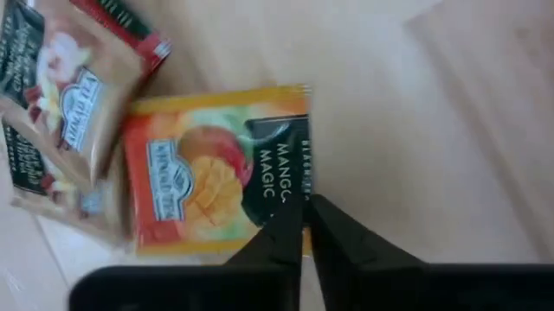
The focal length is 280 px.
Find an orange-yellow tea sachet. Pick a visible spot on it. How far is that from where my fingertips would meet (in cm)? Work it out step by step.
Where the fingertips would meet: pixel (305, 204), depth ≈ 10.9 cm
Orange-yellow tea sachet: pixel (218, 150), depth ≈ 10.1 cm
Forward = object depth - fingertip depth = 10.1 - 10.9 = -0.8 cm
Right of the fingertips ≈ -3.2 cm
Down from the fingertips ≈ -2.1 cm
Straight-line distance = sqrt(forward^2 + right^2 + down^2) = sqrt((-0.8)^2 + (-3.2)^2 + (-2.1)^2) = 3.9 cm
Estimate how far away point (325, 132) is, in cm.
9.4
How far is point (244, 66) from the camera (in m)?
0.099
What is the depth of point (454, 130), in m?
0.084
